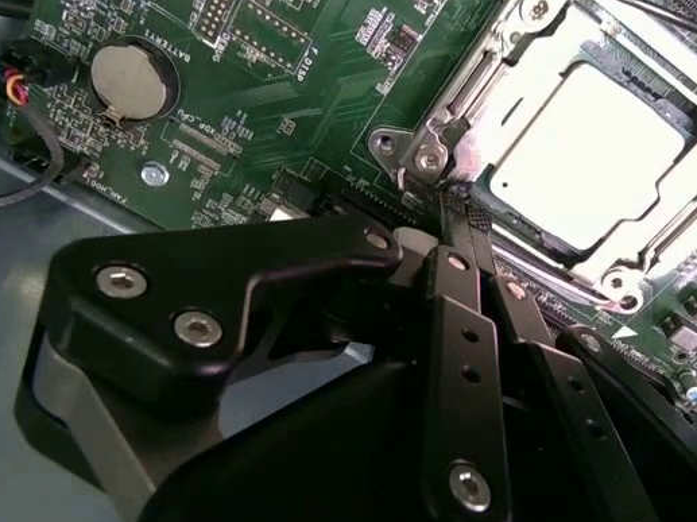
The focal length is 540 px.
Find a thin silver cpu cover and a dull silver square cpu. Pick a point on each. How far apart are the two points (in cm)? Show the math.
Thin silver cpu cover: at (525, 55), depth: about 13.3 cm
Dull silver square cpu: at (592, 158), depth: about 14.4 cm
Offset in the image plane: about 3.1 cm
Depth offset = 14.4 - 13.3 = 1.1 cm
Total distance = sqrt(offset in the image plane^2 + depth offset^2) = sqrt(3.1^2 + 1.1^2) = 3.3 cm
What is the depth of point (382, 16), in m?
0.136
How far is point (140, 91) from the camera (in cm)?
14.1
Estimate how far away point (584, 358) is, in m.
0.116
